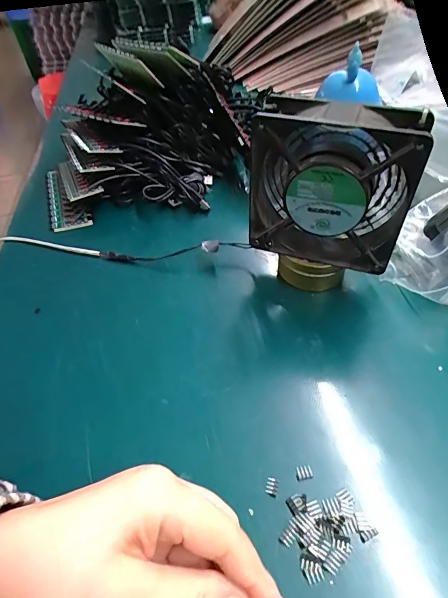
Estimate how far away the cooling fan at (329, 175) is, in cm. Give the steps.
Edges: (250, 147), (433, 147)
True size ~ 15.0 cm
Apparent size = 433 - 250 = 183 px
Focal length ~ 380 px
Distance from the camera = focal length * true size / apparent size = 380 * 15.0 / 183 = 31.1 cm
